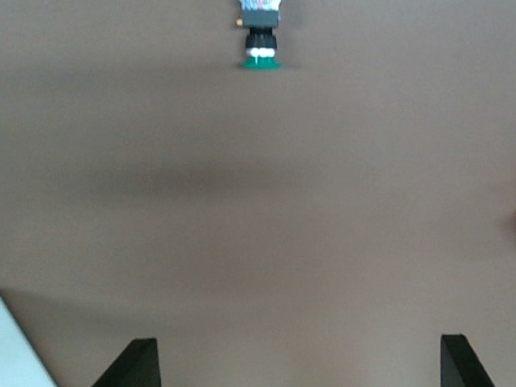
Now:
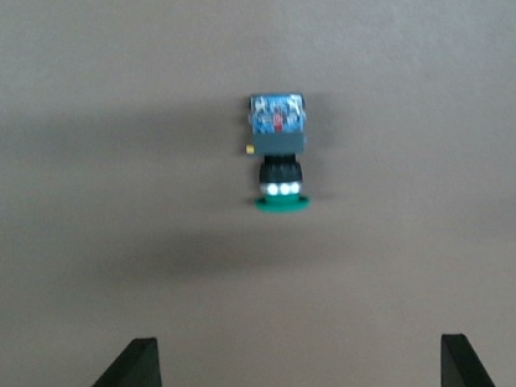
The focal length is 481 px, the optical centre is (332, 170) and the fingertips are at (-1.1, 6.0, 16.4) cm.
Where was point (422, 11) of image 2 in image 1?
out of view
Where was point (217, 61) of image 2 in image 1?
out of view
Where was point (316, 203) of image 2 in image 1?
[285, 69]
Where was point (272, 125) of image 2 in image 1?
[256, 3]
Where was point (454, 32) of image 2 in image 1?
out of view
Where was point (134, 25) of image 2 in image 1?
out of view
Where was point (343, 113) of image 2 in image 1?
[309, 2]
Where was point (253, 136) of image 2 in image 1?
[241, 11]
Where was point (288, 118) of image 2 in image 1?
out of view
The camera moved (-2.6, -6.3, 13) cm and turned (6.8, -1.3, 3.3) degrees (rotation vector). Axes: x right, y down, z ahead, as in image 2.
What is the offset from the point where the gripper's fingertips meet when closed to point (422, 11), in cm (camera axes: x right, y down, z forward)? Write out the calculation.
Same point in image 1: out of view, so can't triangulate
Depth by eye ≈ 32.1 cm
Right of the camera = (x − centre x) × depth / focal length = (422 − 332) × 32.1 / 481 = 6.0 cm
Down from the camera = (y − centre y) × depth / focal length = (11 − 170) × 32.1 / 481 = -10.6 cm
From the fingertips = (right, down, depth) − fingertips = (6.0, -10.6, 32.1) − (-1.1, 6.0, 16.4) = (7.1, -16.6, 15.7) cm
Would the fingertips close on that exact spot? no
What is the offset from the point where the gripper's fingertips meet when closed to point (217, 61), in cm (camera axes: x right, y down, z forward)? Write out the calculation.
Same point in image 1: out of view, so can't triangulate
Depth by eye ≈ 32.0 cm
Right of the camera = (x − centre x) × depth / focal length = (217 − 332) × 32.0 / 481 = -7.7 cm
Down from the camera = (y − centre y) × depth / focal length = (61 − 170) × 32.0 / 481 = -7.3 cm
From the fingertips = (right, down, depth) − fingertips = (-7.7, -7.3, 32.0) − (-1.1, 6.0, 16.4) = (-6.6, -13.3, 15.6) cm
Would the fingertips close on that exact spot? no
